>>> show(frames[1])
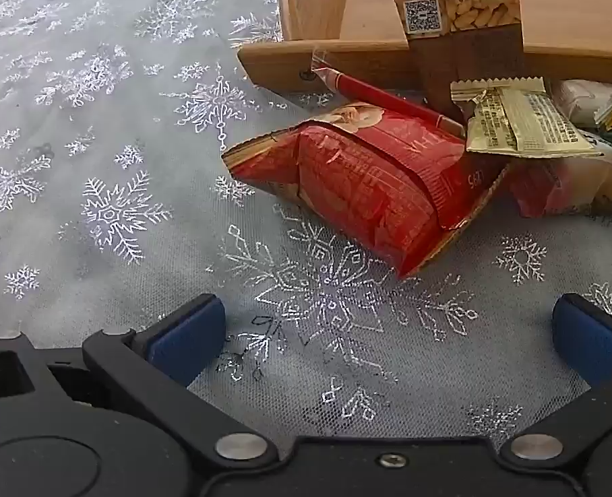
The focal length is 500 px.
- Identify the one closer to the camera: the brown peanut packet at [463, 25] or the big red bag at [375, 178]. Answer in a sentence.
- Between the brown peanut packet at [463, 25] and the big red bag at [375, 178], the one closer to the camera is the big red bag.
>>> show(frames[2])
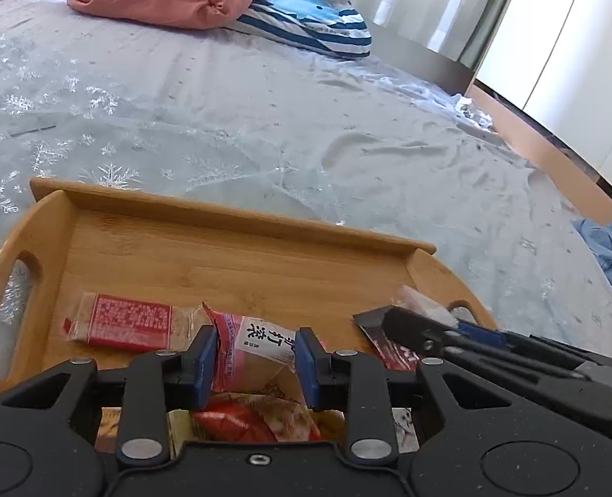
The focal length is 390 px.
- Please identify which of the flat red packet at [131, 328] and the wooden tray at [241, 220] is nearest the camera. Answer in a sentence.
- Between the flat red packet at [131, 328] and the wooden tray at [241, 220], the one closer to the camera is the flat red packet.
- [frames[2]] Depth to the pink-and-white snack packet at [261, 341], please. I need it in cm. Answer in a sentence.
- The pink-and-white snack packet at [261, 341] lies at roughly 14.8 cm from the camera.
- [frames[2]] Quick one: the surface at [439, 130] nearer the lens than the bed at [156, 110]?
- No
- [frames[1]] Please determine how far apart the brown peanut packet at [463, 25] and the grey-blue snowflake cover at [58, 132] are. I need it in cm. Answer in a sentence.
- The vector from the brown peanut packet at [463, 25] to the grey-blue snowflake cover at [58, 132] has a length of 20.0 cm.
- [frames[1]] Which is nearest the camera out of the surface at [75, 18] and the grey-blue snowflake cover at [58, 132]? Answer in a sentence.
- Depth-wise, of the surface at [75, 18] and the grey-blue snowflake cover at [58, 132], the nearer is the grey-blue snowflake cover at [58, 132].
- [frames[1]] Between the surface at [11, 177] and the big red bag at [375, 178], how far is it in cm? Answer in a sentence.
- In the real scene, the big red bag at [375, 178] and the surface at [11, 177] are separated by 18.0 cm, point to point.
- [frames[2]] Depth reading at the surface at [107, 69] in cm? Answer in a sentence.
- The z-distance from the camera to the surface at [107, 69] is 49.4 cm.
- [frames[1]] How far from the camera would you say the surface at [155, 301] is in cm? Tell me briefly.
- The camera depth at the surface at [155, 301] is 16.1 cm.
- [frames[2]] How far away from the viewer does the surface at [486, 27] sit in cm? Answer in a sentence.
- Judging by eye, the surface at [486, 27] is 144.1 cm from the camera.
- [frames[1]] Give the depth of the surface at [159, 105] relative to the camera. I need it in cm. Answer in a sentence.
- Along the camera's viewing axis, the surface at [159, 105] is 23.1 cm out.
